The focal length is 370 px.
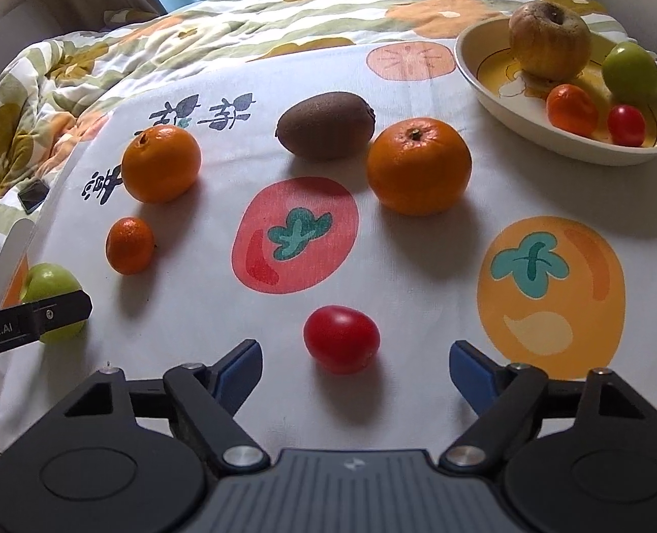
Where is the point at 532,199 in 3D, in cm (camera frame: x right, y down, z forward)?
(12.4, -4.1, 20.5)

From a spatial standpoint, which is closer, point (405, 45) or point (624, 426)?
point (624, 426)

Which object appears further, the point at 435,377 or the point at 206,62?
the point at 206,62

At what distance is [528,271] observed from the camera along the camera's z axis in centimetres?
18.2

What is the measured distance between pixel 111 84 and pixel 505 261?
112.2 cm

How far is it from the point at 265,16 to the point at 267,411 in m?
1.054

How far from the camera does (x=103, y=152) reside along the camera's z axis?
0.329m

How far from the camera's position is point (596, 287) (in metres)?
0.168

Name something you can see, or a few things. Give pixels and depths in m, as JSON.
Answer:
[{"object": "red cherry tomato", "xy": [342, 338], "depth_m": 0.161}, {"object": "fruit-print tablecloth", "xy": [450, 270], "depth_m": 0.193}, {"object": "small mandarin", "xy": [130, 245], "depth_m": 0.216}, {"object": "small green fruit", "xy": [631, 70], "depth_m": 0.196}, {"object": "kiwi", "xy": [325, 124], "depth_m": 0.231}, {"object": "cream bowl", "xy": [501, 107], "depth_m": 0.204}]

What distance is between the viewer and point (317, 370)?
0.180 meters

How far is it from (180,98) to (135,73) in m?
0.737

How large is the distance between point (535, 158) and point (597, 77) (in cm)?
14.7

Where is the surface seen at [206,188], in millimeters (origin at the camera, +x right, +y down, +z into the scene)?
(-90, -57, 264)

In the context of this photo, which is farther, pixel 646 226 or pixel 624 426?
pixel 646 226

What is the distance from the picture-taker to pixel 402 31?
677mm

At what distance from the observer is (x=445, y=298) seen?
7.31 inches

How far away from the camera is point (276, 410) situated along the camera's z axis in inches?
6.82

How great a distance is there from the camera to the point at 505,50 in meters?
0.280
